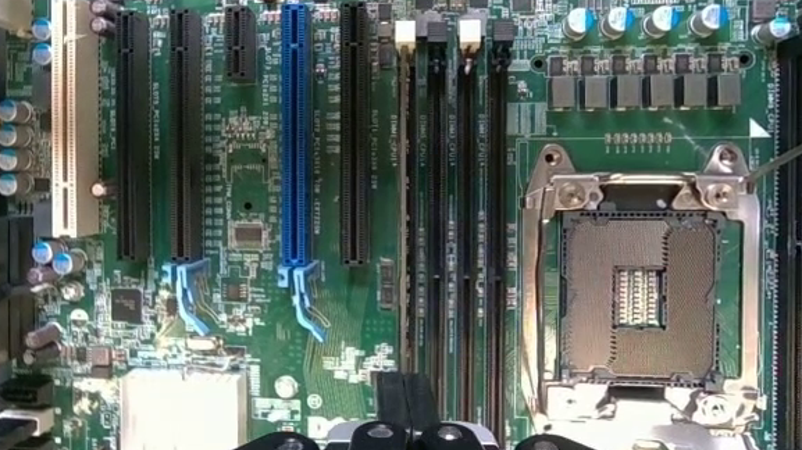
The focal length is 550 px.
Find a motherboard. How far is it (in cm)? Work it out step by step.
Position in the image: (438, 124)
Edges: (4, 154), (775, 176)
Size in the image = sqrt((775 - 4)**2 + (176 - 154)**2) = 771 px
Real size ~ 27.0 cm
Depth = focal length * real size / size in the image = 550 * 27.0 / 771 = 19.3 cm
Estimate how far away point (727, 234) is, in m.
0.181
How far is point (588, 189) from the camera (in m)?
0.182
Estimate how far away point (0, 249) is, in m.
0.193
